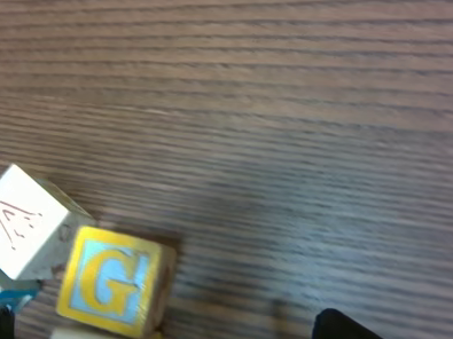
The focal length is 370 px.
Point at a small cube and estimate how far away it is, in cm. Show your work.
Location: (116, 283)
Opposite edges: (104, 328), (129, 236)
Size in the image = sqrt((129 - 104)^2 + (328 - 236)^2) = 95 px
True size ≈ 3.0 cm
Distance = focal length * true size / size in the image = 370 * 3.0 / 95 = 11.7 cm
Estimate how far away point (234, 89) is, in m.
0.16
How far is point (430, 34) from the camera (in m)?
0.15
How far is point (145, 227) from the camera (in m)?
0.15
